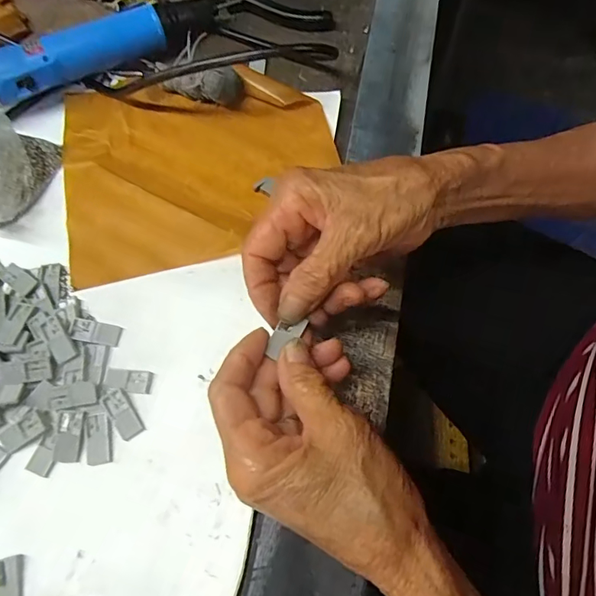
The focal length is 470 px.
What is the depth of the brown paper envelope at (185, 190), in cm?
34.2
